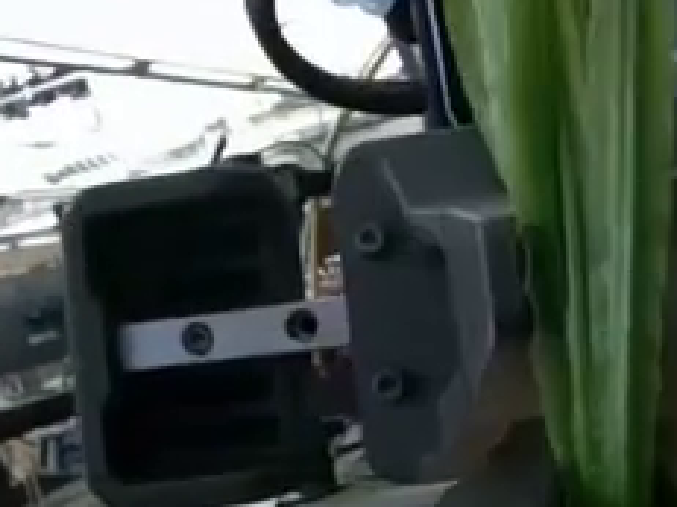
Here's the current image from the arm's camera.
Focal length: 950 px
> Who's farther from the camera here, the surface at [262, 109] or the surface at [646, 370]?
The surface at [262, 109].
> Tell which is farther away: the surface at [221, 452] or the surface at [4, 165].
The surface at [4, 165].
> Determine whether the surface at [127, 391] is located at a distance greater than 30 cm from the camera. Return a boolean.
False
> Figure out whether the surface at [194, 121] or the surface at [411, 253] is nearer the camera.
The surface at [411, 253].
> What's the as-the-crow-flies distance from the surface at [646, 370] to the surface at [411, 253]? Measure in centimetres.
About 6.5 cm.
